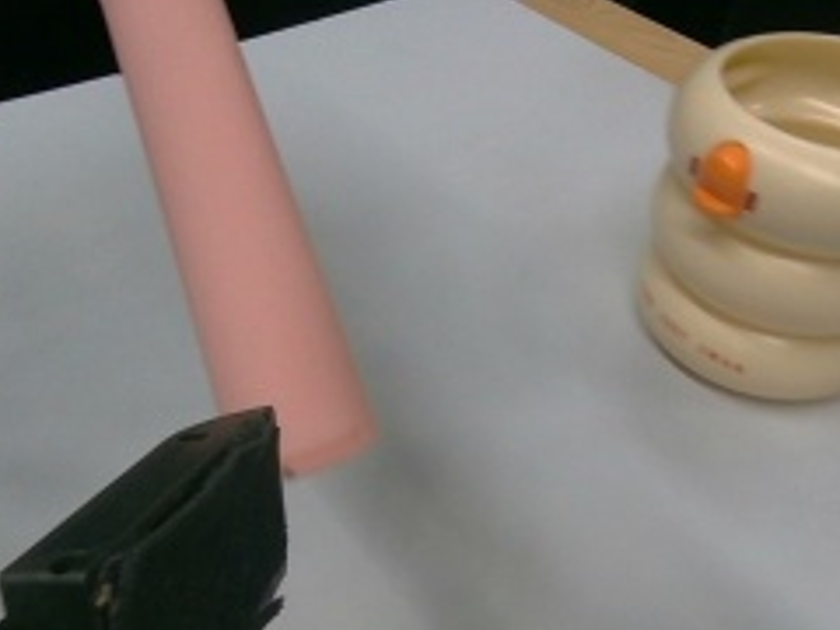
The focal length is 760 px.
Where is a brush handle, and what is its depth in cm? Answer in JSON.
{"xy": [267, 327], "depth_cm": 15.4}
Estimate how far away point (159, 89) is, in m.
0.165
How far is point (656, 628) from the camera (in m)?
0.221
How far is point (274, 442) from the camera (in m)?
0.088
